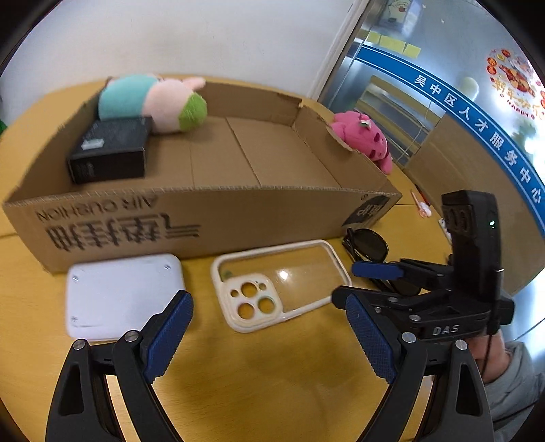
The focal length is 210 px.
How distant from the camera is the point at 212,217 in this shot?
15.0 cm

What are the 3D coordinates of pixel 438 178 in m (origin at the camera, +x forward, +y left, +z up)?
(0.576, -0.634, 0.211)

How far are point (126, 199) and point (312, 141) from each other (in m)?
0.40

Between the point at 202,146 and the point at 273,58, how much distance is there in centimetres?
78.0

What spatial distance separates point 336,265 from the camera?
24.4 cm

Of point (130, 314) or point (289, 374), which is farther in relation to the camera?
point (289, 374)

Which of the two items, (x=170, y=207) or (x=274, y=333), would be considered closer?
(x=170, y=207)

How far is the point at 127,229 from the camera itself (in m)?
0.12

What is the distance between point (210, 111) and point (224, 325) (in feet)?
1.33

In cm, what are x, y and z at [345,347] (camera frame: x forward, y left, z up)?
(17.9, -7.6, -11.5)

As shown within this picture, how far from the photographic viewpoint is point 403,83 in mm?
578

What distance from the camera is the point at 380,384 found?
0.16m

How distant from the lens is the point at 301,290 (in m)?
0.21

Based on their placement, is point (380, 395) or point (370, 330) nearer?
point (370, 330)

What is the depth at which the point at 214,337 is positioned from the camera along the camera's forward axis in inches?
5.91

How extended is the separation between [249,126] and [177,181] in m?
0.24

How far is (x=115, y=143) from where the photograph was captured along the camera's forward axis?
0.17 metres

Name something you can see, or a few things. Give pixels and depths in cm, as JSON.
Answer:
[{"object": "shallow cardboard box", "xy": [191, 217], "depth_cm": 14.2}, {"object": "plush pig", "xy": [153, 102], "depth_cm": 22.0}, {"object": "yellow wooden table", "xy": [273, 381], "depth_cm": 14.1}, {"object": "black carton", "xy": [109, 152], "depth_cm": 16.4}]
